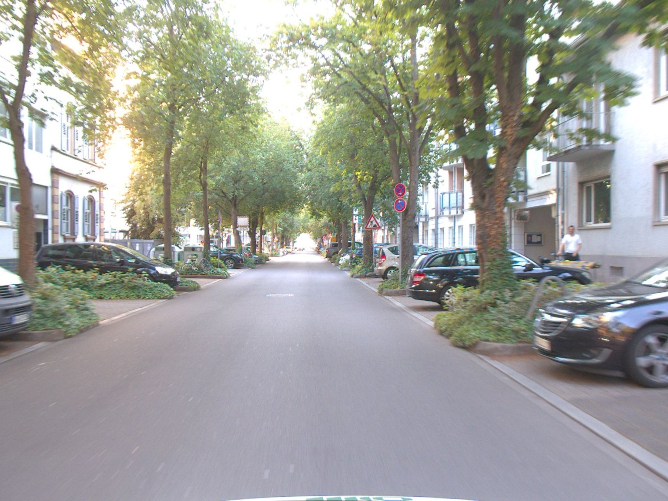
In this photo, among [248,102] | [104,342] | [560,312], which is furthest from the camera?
[248,102]

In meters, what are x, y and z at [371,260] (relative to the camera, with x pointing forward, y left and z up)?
(34.25, -1.89, -0.47)

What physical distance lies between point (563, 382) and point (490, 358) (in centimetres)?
178

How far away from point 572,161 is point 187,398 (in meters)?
19.4

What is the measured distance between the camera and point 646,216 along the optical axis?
60.2 feet

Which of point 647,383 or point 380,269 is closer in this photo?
point 647,383

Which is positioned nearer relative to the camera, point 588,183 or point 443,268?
point 443,268

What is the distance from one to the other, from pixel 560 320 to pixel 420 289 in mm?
8504

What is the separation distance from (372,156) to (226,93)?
38.7 feet

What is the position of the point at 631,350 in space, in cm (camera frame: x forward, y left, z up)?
(725, -317, -101)

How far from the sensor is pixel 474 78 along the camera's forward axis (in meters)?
11.1

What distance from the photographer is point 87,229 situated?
1287 inches

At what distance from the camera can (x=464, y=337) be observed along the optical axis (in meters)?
10.4

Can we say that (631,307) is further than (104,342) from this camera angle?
No

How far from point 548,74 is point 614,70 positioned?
1772 mm

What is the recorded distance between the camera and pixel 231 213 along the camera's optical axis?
54950 mm

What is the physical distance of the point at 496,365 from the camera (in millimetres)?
8774

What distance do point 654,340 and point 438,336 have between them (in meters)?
4.74

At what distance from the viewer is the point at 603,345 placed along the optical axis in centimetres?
729

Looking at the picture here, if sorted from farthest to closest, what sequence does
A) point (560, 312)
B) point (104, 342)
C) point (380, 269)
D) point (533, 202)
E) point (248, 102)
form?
1. point (380, 269)
2. point (533, 202)
3. point (248, 102)
4. point (104, 342)
5. point (560, 312)

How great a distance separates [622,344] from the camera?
23.5 ft

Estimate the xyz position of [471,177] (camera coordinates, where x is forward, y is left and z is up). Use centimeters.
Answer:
(1147, -234, 118)

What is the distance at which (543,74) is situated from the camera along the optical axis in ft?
32.5
